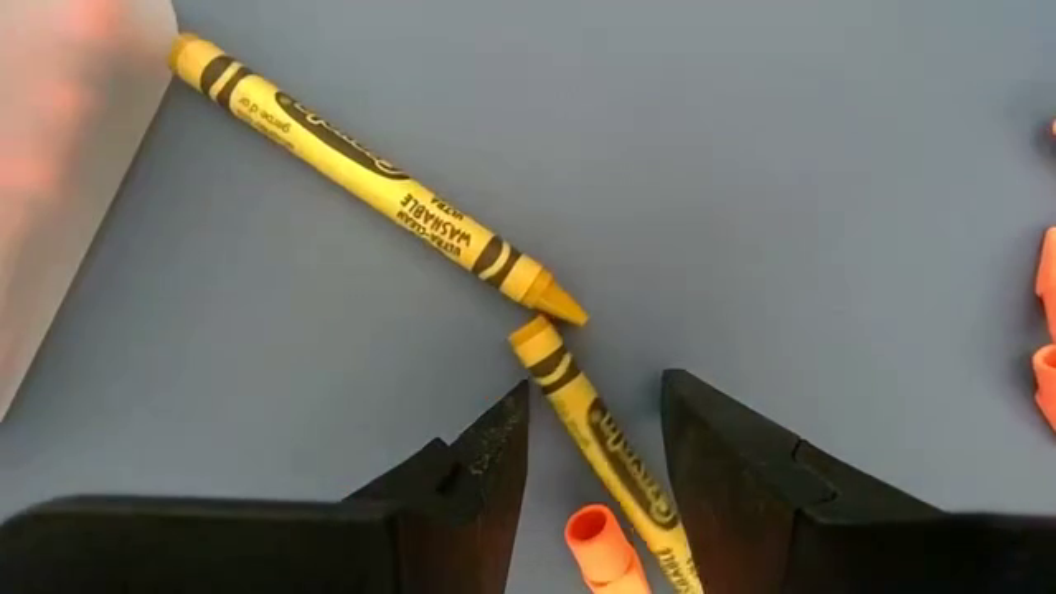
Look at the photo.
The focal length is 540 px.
If the yellow crayon seen at (215, 73) were picked up and set down at the orange stub seen at (603, 551), it would have traveled across the image to the right.
Toward the yellow crayon seen at (215, 73), the orange stub seen at (603, 551) must move in the image in this vertical direction: up.
